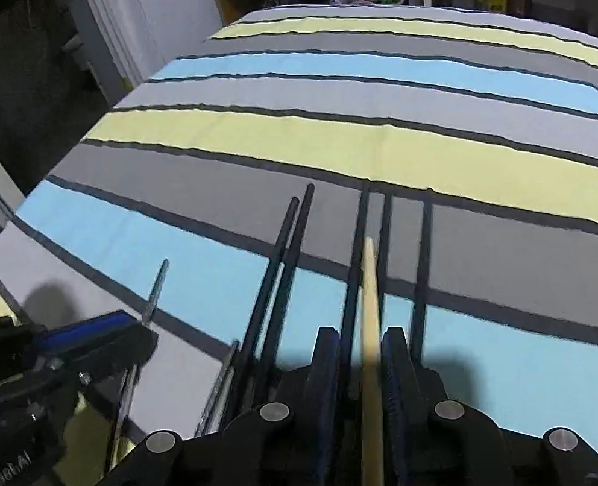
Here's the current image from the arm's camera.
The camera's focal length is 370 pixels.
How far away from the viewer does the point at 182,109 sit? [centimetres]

About 29.0 centimetres from the camera.

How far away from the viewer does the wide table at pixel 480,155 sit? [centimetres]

About 17.4 centimetres from the camera.

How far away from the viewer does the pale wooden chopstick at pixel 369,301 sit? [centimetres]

About 13.6 centimetres from the camera.

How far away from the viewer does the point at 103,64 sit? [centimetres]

About 158.8 centimetres from the camera.

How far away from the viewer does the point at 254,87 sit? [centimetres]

About 28.2 centimetres from the camera.

